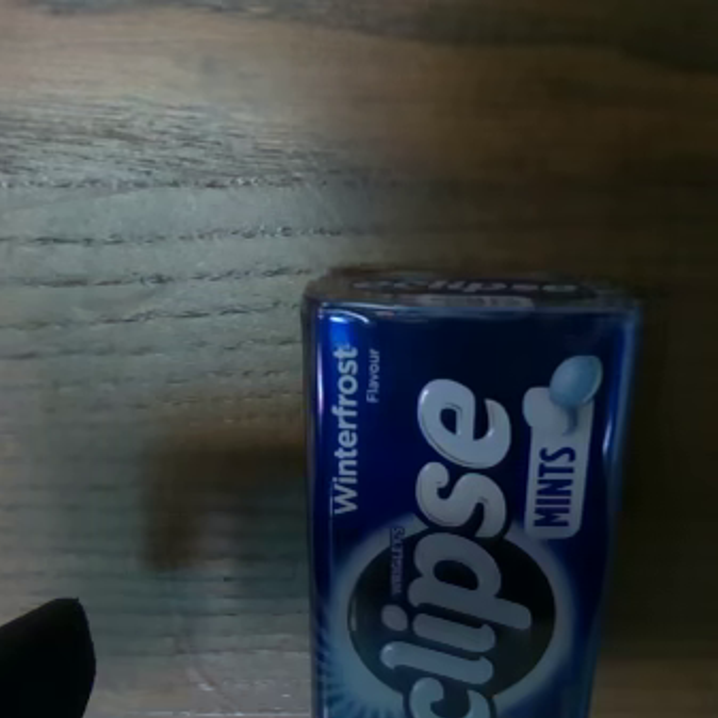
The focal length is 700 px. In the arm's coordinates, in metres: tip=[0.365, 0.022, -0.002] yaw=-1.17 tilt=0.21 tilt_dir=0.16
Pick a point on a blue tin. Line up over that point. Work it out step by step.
Blue tin: pixel (474, 531)
Spot straight below the gripper: (428, 604)
Error right in the image ≈ 0.006 m
Error up in the image ≈ 0.016 m
Image right, in the arm's axes = (cos(yaw), sin(yaw)) = (cos(-1.17), sin(-1.17)) = (0.390, -0.921)
Image up, in the arm's axes = (-sin(yaw), cos(yaw)) = (0.921, 0.390)
Move = error right × image right + error up × image up = 0.006 × (0.390, -0.921) + 0.016 × (0.921, 0.390) = (0.017, 0.001) m
Target = tip + move = (0.365, 0.022) + (0.017, 0.001) = (0.382, 0.023) m
Distance to move = √(0.017² + 0.001²) = 0.017 m
Lined up before moving (within 0.02 m)? 0.017 < 0.02, so yes
